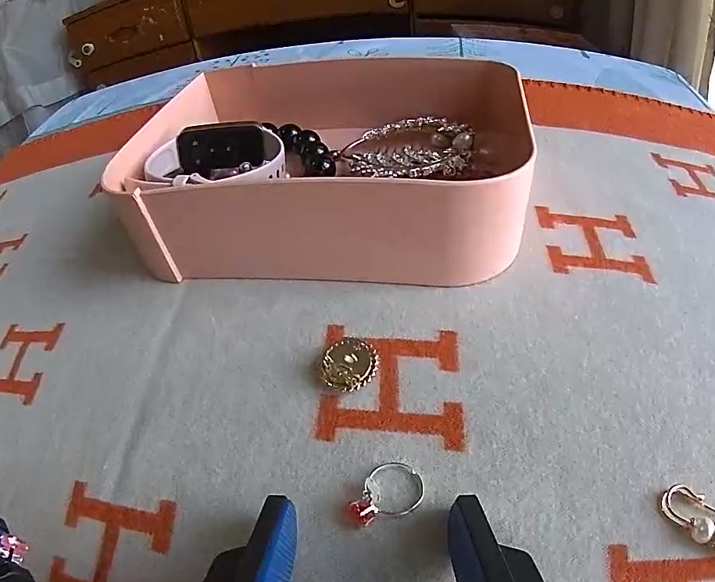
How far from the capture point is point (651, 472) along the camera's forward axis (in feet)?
0.404

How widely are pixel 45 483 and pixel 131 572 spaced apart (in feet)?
0.183

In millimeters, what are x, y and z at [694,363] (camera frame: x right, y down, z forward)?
(127, 20, 148)

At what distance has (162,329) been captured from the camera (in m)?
0.187

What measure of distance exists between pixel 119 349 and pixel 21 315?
86 millimetres

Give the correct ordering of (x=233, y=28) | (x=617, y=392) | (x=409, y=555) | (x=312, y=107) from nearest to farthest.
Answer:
(x=409, y=555), (x=617, y=392), (x=312, y=107), (x=233, y=28)

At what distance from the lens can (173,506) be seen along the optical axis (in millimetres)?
134

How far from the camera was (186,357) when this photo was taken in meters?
0.175

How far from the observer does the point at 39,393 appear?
0.174 meters

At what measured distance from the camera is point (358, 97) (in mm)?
264

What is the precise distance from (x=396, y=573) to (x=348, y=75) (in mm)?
244

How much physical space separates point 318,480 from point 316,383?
0.115ft

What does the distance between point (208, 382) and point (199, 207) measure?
0.066 meters

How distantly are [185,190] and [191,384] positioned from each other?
7.2 centimetres

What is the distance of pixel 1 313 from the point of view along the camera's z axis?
218mm

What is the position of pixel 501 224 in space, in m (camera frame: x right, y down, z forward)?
(0.051, -0.025, 0.168)

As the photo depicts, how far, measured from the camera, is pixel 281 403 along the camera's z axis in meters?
0.156

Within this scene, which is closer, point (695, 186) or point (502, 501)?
point (502, 501)

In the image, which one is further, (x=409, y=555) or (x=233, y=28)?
(x=233, y=28)

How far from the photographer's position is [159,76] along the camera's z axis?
0.455 meters

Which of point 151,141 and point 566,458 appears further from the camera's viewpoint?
point 151,141

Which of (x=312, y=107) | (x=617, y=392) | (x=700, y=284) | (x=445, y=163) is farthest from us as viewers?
(x=312, y=107)

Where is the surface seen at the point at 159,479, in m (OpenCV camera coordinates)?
(-0.066, 0.059, 0.141)
